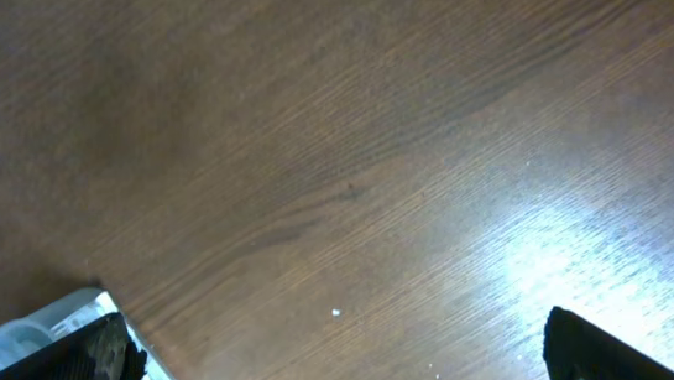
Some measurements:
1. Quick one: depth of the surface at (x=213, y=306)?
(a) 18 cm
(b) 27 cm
(b) 27 cm
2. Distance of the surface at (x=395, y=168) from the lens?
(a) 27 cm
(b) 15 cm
(a) 27 cm
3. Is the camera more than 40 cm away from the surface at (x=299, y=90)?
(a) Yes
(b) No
(b) No
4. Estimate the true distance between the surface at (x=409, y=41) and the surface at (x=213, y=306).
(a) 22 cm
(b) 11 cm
(a) 22 cm
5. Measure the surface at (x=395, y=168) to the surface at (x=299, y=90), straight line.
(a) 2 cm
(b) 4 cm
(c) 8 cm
(c) 8 cm
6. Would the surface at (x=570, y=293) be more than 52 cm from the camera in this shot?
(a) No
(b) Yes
(a) No
